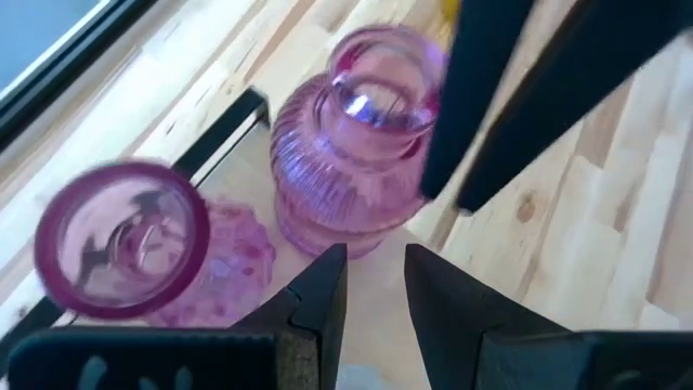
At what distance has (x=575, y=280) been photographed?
36.9 centimetres

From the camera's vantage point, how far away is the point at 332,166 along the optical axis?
0.338ft

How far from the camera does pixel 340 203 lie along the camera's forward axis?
0.108 metres

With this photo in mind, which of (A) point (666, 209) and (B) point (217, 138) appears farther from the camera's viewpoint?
(A) point (666, 209)

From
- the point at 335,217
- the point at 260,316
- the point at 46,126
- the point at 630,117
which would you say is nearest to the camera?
the point at 260,316

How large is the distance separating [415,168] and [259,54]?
34.4 cm

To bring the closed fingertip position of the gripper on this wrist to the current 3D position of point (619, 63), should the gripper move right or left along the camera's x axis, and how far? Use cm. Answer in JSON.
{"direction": "right", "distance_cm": 2.6}

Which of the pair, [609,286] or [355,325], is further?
[609,286]

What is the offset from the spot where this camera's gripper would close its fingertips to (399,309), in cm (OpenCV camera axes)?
(1.8, 4.2, 8.4)

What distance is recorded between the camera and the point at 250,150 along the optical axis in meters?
0.205

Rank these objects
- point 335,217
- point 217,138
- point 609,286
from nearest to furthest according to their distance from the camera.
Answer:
1. point 335,217
2. point 217,138
3. point 609,286

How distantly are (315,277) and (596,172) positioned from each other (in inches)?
17.72

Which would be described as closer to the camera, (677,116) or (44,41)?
(44,41)

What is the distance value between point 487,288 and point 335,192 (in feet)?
0.169

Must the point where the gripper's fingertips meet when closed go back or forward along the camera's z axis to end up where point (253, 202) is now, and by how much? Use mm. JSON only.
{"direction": "forward", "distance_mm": 88}

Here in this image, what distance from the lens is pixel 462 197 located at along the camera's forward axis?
0.061 metres

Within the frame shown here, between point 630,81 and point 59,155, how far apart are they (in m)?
0.671

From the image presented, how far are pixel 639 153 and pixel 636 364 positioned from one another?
516 millimetres

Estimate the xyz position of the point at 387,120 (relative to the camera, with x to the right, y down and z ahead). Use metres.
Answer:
(0.010, -0.020, 0.090)

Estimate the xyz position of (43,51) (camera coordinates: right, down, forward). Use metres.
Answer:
(-0.299, -0.144, 0.341)

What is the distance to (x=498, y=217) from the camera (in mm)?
377

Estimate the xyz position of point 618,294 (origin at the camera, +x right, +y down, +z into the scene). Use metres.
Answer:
(0.289, 0.103, 0.371)

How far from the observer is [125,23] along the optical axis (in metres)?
0.372

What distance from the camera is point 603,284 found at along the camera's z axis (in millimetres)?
372

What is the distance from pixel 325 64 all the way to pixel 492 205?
9.56 inches

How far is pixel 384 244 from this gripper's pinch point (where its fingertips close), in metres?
0.094

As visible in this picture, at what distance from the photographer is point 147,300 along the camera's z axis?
0.255ft
